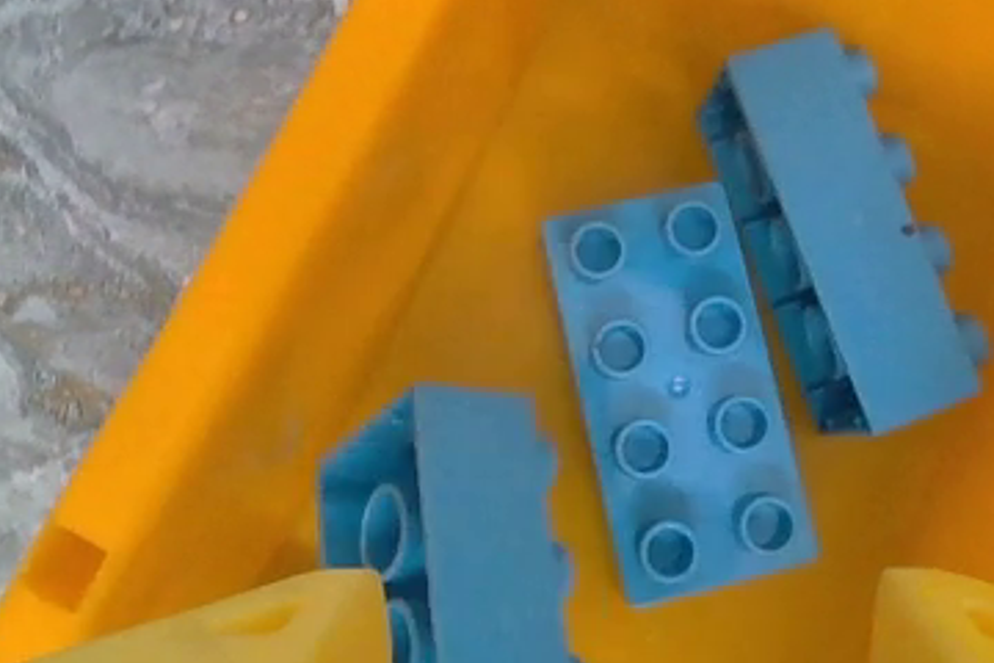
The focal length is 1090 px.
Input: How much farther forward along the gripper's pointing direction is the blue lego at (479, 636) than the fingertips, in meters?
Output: Approx. 0.015m.
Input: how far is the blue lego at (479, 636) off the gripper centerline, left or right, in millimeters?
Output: About 16mm left, I think.
